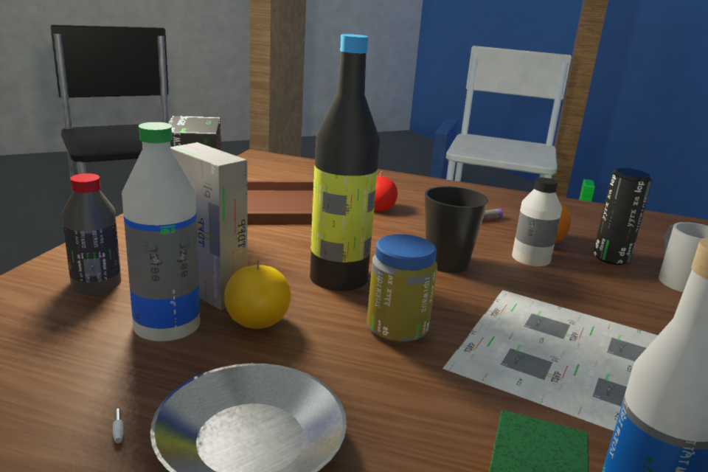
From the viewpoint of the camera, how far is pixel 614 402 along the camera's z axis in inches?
23.19

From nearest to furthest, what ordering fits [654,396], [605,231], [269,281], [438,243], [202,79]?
[654,396] → [269,281] → [438,243] → [605,231] → [202,79]

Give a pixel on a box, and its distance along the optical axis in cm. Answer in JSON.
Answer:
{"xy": [217, 215], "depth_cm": 65.3}

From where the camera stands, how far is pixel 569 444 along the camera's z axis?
475 millimetres

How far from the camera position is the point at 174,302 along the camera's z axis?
620 millimetres

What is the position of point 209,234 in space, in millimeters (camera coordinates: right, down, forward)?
(-159, -1, 672)

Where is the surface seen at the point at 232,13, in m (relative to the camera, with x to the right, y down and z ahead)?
(-0.773, -1.417, 3.884)

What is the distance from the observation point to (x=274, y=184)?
42.53 inches

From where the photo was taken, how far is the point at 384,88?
4.633m

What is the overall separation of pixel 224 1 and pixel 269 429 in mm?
3774

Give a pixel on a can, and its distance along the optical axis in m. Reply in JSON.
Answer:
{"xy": [622, 215], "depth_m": 0.861}

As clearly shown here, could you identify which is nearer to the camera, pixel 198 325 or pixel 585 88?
pixel 198 325

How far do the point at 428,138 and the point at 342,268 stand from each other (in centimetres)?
404.0

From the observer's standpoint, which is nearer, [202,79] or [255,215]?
[255,215]

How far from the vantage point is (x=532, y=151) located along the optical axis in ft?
8.523

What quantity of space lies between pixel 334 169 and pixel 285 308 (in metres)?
0.170

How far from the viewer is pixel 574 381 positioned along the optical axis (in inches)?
24.24

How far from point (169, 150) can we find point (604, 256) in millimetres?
633

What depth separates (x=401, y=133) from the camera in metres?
4.743
